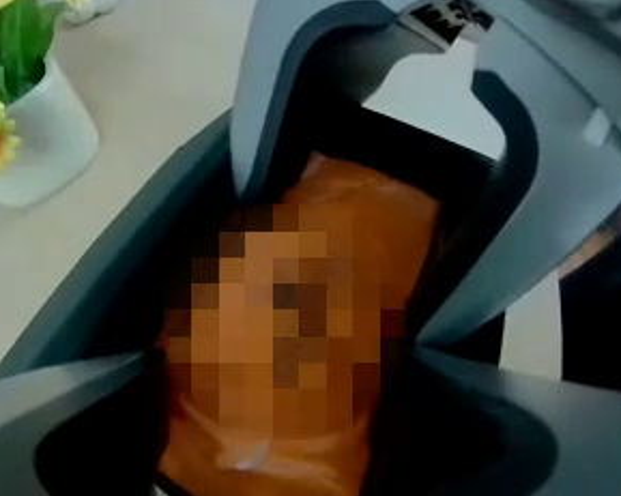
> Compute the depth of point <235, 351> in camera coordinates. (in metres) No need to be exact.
I'd estimate 0.10 m.
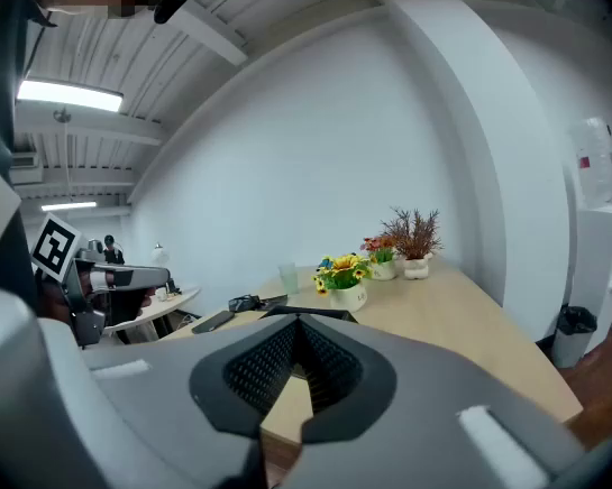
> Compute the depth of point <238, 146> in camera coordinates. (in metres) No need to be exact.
I'd estimate 1.28 m.
